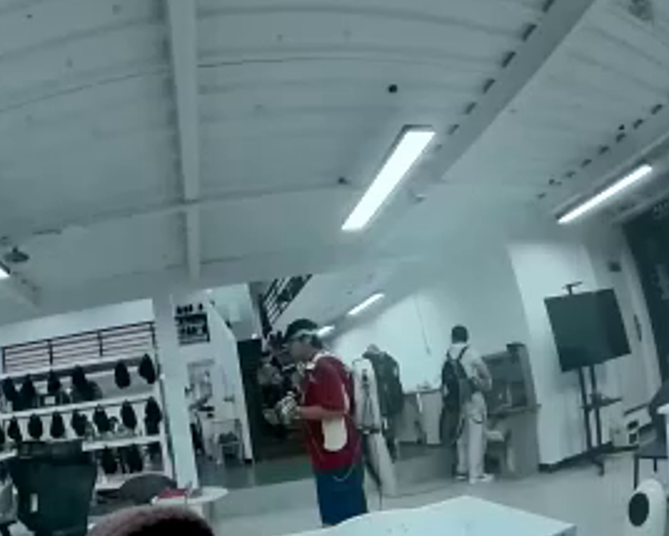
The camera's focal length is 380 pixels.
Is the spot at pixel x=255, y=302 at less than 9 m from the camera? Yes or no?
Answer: Yes.
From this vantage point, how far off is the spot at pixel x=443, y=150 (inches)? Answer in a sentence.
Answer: The range from the camera to the spot at pixel x=443, y=150 is 131.9 in.
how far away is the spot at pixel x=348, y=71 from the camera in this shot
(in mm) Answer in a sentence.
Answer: From the viewpoint of this photo, the spot at pixel x=348, y=71 is 2341 mm away.
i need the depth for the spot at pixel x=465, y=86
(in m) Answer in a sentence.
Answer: The distance from the camera to the spot at pixel x=465, y=86 is 2.729 m.
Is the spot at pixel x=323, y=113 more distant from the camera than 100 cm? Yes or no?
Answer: Yes.
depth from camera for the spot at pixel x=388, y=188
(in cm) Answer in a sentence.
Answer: From the lens, the spot at pixel x=388, y=188 is about 286.6 cm away.
